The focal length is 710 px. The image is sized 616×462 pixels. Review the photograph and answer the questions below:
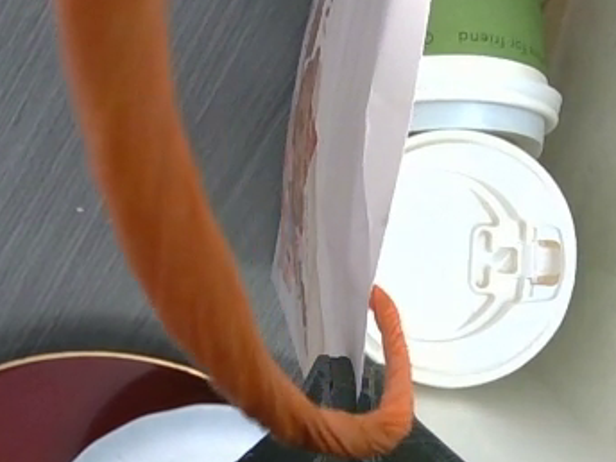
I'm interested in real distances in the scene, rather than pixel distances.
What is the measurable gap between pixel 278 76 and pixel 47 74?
11.8 cm

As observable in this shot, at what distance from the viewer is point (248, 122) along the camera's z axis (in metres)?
0.383

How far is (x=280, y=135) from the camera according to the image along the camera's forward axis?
1.262ft

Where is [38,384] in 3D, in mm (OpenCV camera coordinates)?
(-151, 86, 402)

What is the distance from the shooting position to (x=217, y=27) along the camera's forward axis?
1.228 ft

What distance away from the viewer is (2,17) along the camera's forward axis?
0.373 m

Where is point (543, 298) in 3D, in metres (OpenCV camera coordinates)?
(0.079, 0.023, 0.230)

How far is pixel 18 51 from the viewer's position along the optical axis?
1.233ft

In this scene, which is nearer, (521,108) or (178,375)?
(521,108)

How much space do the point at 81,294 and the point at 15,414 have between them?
0.265 feet

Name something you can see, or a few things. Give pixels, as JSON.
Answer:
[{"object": "paper bag", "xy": [353, 85]}]

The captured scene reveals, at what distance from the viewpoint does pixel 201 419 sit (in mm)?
373

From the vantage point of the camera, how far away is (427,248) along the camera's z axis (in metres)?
0.239

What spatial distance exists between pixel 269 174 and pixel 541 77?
171 mm

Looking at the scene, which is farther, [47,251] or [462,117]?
[47,251]

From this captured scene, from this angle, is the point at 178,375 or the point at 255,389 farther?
the point at 178,375

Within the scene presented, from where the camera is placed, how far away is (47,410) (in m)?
0.407
